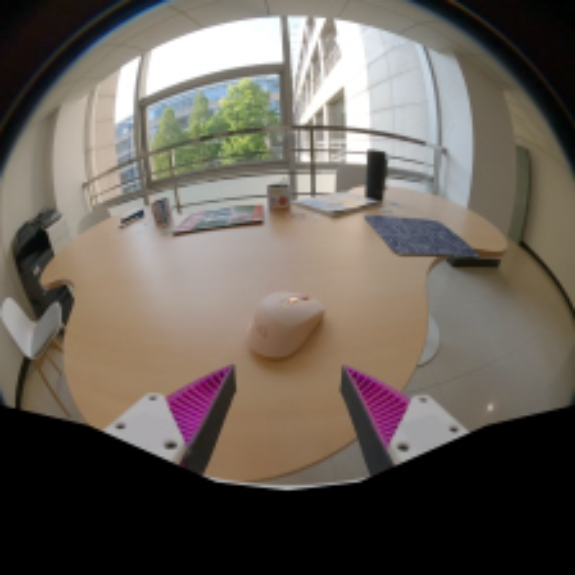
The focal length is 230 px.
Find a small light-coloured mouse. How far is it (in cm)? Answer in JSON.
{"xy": [283, 322], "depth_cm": 25.4}
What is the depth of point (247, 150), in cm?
172.9
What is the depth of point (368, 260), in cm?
42.3
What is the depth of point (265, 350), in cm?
24.6
